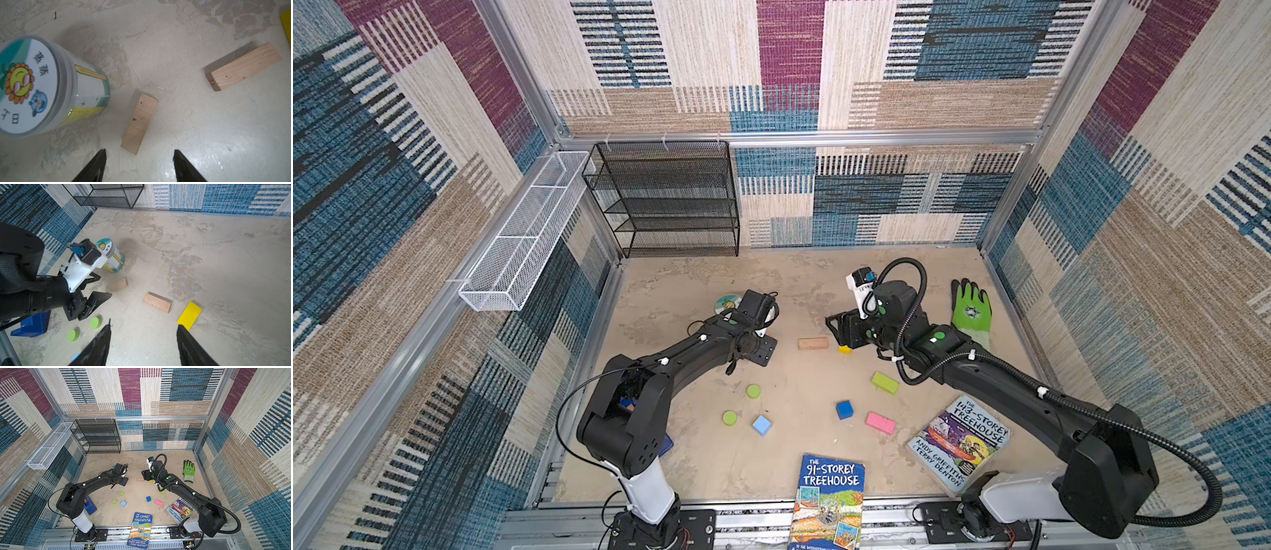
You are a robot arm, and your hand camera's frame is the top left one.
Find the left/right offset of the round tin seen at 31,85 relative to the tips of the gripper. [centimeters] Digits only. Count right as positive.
-8.7
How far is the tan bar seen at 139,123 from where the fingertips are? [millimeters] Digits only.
45
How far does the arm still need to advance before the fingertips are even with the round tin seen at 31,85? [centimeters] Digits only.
1.5
